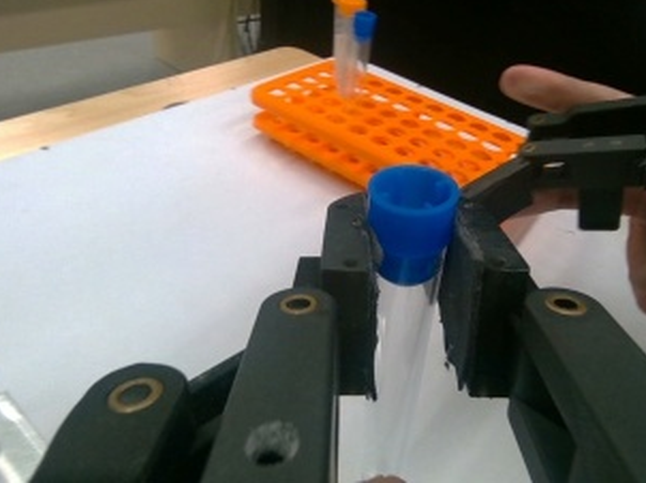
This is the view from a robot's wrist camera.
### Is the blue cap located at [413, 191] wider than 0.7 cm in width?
Yes.

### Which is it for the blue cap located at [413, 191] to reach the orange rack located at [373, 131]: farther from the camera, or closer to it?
Farther.

